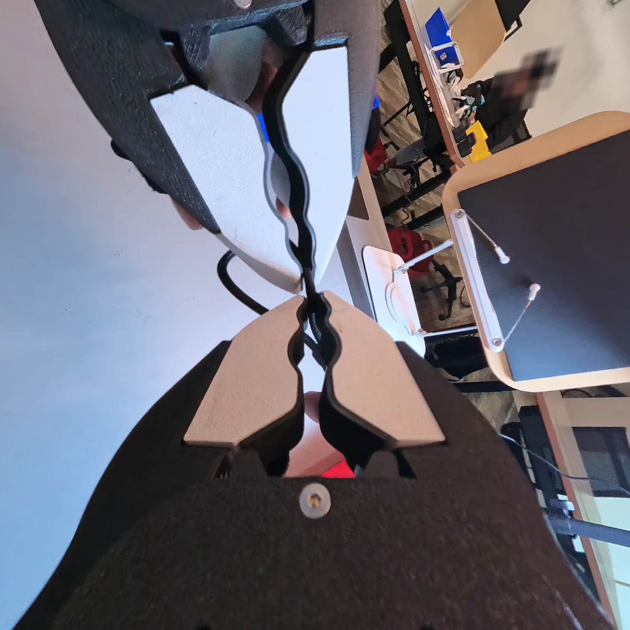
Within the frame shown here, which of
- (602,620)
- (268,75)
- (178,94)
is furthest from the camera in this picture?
(268,75)

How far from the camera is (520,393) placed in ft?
13.227

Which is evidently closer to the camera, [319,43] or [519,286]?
[319,43]

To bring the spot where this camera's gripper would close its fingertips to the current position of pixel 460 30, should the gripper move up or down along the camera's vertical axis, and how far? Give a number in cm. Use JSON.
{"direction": "up", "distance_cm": 162.6}

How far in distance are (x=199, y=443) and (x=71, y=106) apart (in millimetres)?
307

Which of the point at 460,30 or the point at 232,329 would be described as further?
the point at 460,30

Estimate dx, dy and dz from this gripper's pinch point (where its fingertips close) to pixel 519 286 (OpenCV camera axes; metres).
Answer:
(0.283, -0.031, 0.222)

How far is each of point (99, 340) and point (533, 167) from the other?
1.771ft

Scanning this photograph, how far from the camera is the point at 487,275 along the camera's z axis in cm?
37.9

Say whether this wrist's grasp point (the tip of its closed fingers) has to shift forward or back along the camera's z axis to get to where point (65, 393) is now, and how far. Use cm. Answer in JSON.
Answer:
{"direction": "forward", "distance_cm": 3.0}

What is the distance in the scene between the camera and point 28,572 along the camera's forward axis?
147 mm

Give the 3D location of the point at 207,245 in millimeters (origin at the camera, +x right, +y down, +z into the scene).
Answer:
(-111, -72, 272)

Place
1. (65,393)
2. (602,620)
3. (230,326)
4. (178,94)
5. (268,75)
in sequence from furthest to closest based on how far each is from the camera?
1. (230,326)
2. (65,393)
3. (268,75)
4. (178,94)
5. (602,620)

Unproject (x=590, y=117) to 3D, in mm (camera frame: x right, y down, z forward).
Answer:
(360, -258, 345)

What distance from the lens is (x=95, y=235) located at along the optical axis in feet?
0.681

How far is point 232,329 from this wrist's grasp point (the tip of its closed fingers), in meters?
0.152

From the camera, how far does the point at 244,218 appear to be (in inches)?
3.93

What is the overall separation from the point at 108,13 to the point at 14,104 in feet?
0.756

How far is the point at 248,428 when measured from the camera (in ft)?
0.217

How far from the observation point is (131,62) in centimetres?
6.6

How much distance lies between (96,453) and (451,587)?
0.732 feet

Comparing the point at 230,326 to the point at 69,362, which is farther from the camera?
the point at 230,326

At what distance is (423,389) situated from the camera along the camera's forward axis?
76 mm

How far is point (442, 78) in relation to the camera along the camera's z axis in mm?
1741

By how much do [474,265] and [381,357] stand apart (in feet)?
1.186

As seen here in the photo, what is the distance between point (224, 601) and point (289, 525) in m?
0.013

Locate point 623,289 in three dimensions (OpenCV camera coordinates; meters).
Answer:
(0.383, -0.032, 0.328)
